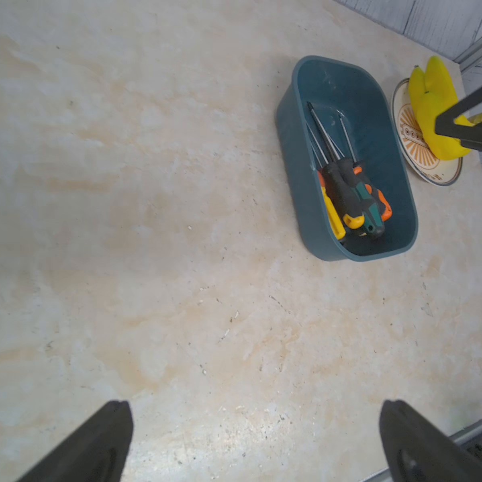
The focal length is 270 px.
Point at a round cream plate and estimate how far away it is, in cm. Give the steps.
Pixel: (438, 171)
Endpoints: (392, 97), (449, 184)
Size in the image = √((449 − 392)² + (184 − 97)²) = 104 px
Real size ≈ 18.6 cm
Distance from the camera = focal length × real size ÷ size in the image = 270 × 18.6 ÷ 104 = 48.3 cm
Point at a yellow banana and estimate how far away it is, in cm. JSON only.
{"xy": [432, 105], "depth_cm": 45.7}
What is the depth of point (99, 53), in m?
0.284
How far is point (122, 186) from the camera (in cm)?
27.0
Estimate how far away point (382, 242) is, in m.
0.348
